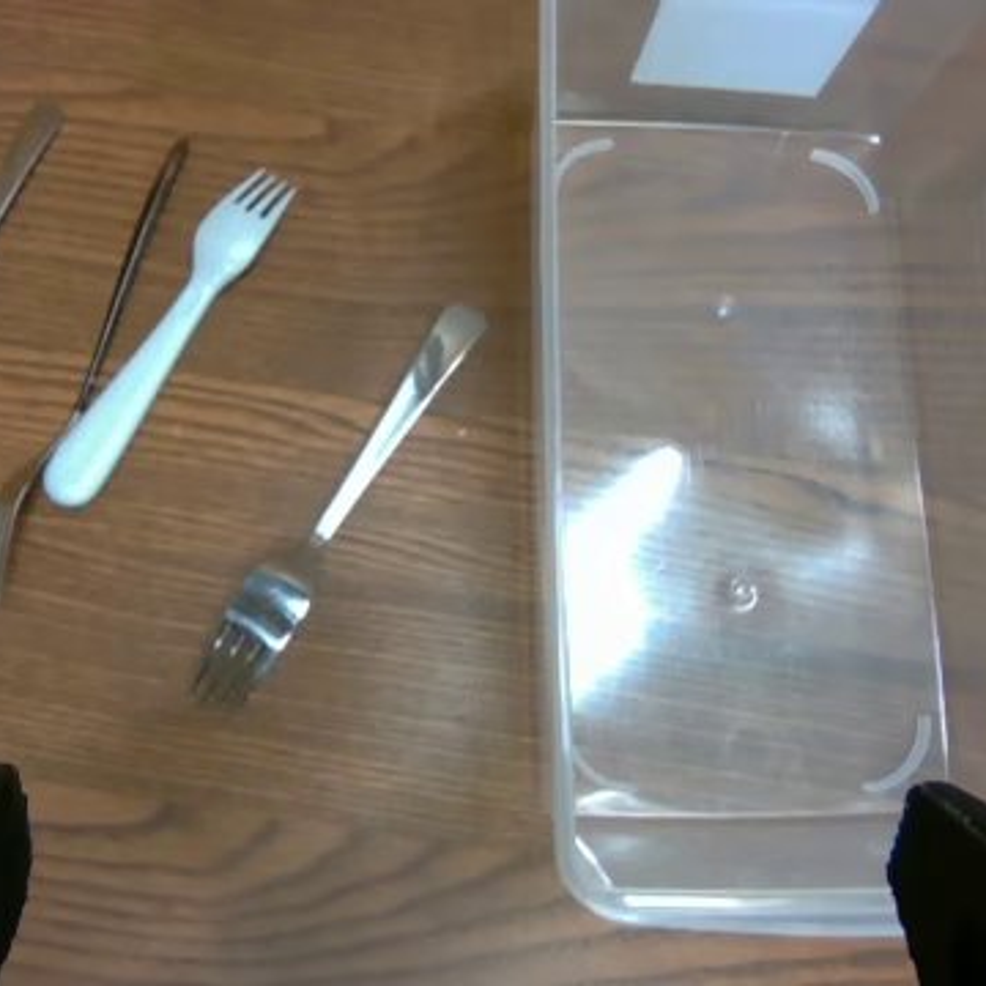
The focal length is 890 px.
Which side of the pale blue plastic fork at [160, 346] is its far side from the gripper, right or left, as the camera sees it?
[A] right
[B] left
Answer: [B]
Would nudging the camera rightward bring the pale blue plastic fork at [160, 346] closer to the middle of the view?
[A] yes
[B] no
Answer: [B]
